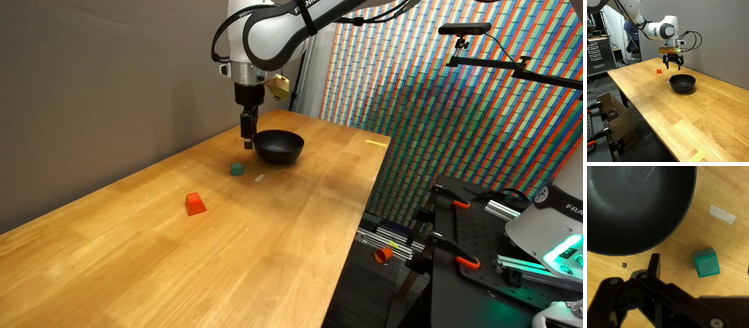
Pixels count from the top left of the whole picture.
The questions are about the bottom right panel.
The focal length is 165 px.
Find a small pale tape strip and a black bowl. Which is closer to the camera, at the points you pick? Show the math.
Small pale tape strip: at (723, 214), depth ≈ 23.9 cm
Black bowl: at (657, 231), depth ≈ 21.2 cm
Depths: 21.2 < 23.9
Closer to the camera: black bowl
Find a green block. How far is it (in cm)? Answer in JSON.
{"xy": [707, 264], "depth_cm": 23.1}
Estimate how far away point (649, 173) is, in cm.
22.1
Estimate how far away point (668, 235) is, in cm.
18.7
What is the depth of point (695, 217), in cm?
24.1
